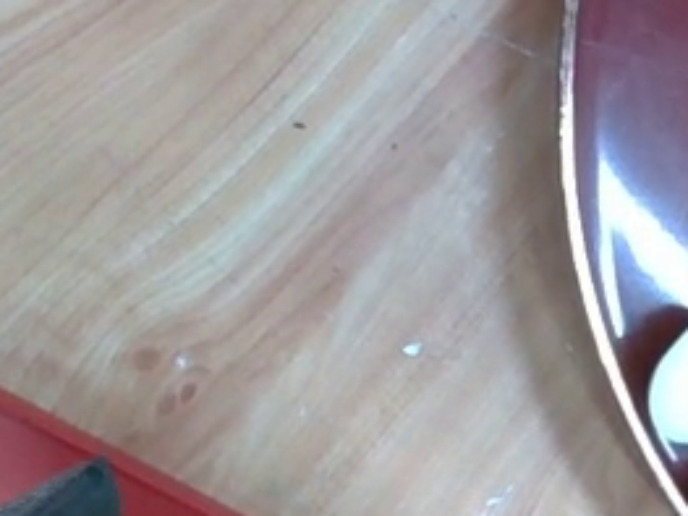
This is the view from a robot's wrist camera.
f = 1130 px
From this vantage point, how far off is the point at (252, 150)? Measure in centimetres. 25 cm
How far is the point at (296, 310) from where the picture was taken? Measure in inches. 10 in
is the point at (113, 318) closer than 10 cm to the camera nope
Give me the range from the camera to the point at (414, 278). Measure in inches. 10 in
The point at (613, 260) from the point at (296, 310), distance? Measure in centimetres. 7 cm
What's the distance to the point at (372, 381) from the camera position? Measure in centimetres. 25 cm
